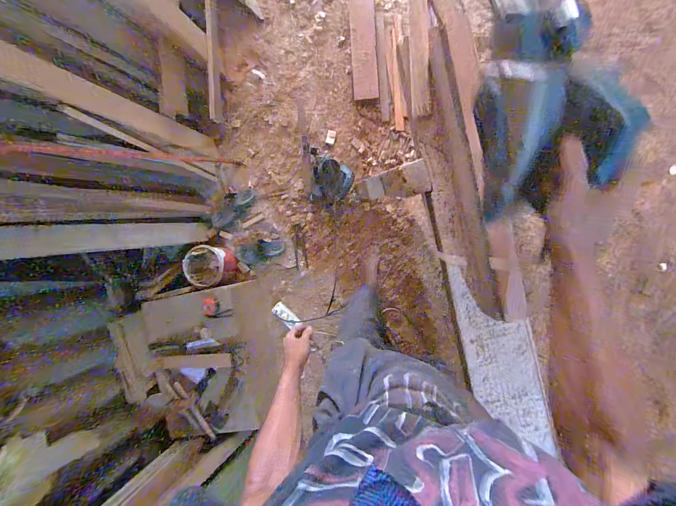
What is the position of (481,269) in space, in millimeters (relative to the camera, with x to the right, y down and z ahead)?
(293, 34, 620)

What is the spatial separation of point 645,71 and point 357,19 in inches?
49.18

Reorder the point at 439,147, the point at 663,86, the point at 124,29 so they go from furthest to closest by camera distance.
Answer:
the point at 663,86
the point at 124,29
the point at 439,147

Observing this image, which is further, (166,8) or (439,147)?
(166,8)

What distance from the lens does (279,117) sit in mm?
1455

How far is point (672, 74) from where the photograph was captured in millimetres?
1208

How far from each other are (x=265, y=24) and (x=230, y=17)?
17.1 cm

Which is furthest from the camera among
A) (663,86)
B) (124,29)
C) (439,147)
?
(663,86)

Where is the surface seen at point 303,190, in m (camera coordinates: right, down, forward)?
(-0.168, -0.301, 1.460)

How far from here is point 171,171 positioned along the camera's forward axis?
4.686 feet

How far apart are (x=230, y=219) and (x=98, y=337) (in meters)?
0.768

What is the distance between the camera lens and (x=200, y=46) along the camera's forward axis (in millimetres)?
1391

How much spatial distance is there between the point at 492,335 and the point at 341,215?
0.935 meters

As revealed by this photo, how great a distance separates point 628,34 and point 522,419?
166.1 centimetres

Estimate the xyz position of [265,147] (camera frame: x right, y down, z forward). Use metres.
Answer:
(-0.361, -0.527, 1.510)

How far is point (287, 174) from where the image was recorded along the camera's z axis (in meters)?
1.491

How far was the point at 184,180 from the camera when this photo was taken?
4.896 feet

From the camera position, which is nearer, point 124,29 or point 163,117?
point 124,29

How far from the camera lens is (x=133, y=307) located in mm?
1236

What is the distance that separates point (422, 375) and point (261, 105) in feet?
4.755

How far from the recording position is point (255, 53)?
4.915 ft

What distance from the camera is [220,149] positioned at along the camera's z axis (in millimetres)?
1567
